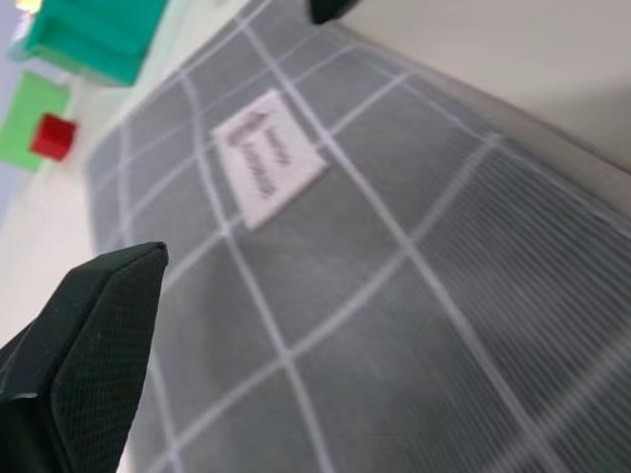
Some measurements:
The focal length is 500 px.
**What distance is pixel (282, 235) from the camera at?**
~13.8 cm.

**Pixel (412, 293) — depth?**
~10.6 cm.

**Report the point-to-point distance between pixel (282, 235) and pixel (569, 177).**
~7.2 cm.

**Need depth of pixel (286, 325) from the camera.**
~12.2 cm.

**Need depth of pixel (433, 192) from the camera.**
~11.4 cm.

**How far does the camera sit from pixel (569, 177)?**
~9.5 cm.

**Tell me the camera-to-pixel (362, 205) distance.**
~12.6 cm.

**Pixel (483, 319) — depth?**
~9.4 cm.

